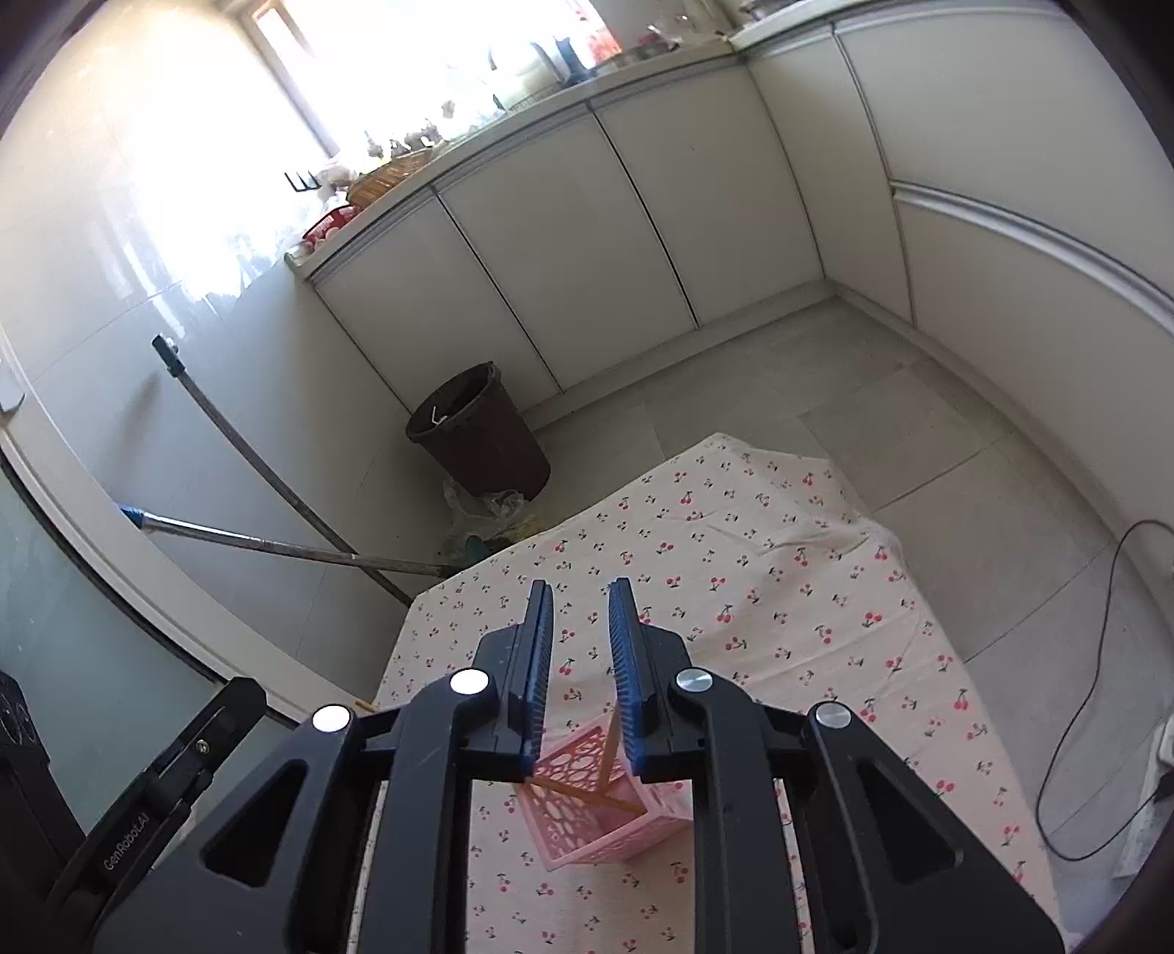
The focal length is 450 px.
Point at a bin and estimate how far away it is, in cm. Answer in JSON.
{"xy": [470, 425], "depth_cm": 92.5}
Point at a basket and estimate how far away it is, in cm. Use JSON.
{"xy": [381, 180], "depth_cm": 87.5}
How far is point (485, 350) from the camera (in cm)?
110.8
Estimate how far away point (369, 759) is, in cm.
6.0
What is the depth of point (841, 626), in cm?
30.6
